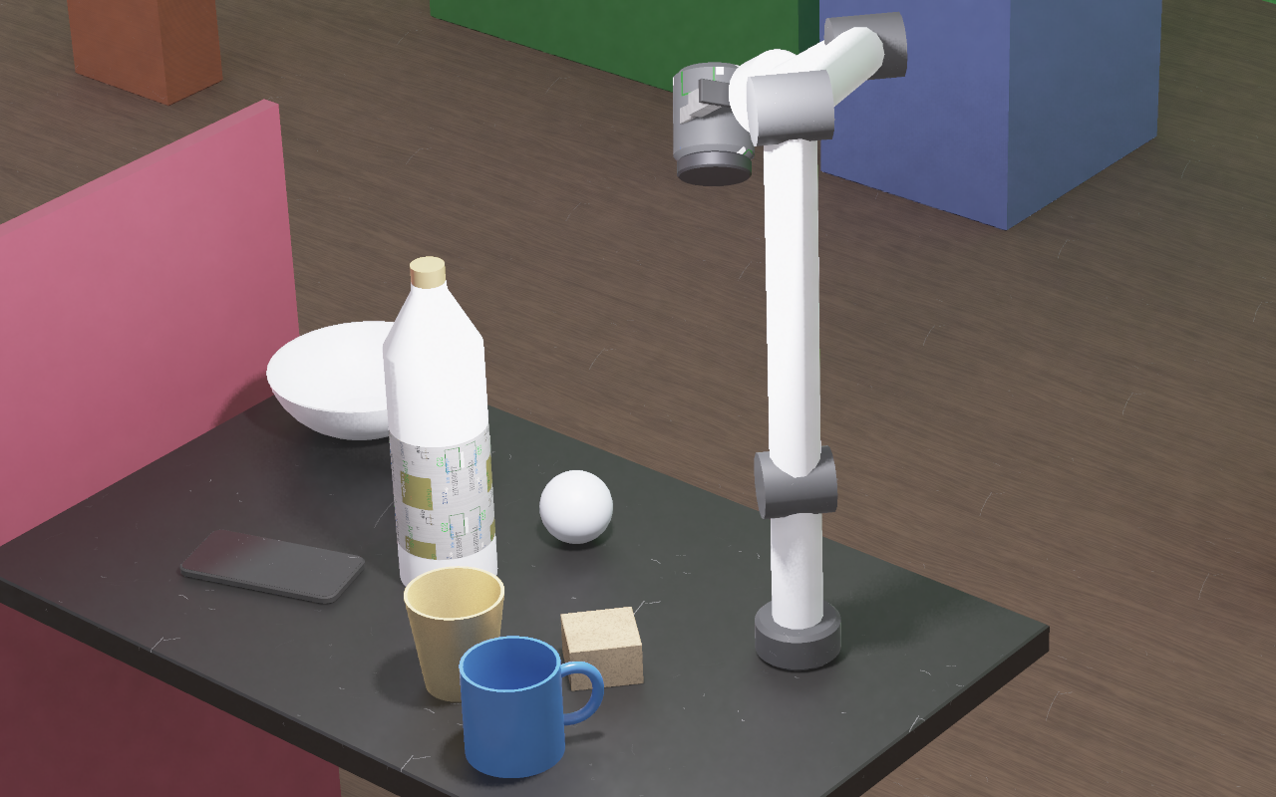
viewer distance to the bowl @ (335, 380) (m)	3.58
line length the ball @ (576, 507) to the cup @ (452, 622) (m)	0.27
the cup @ (452, 622) observed depth (m)	3.05
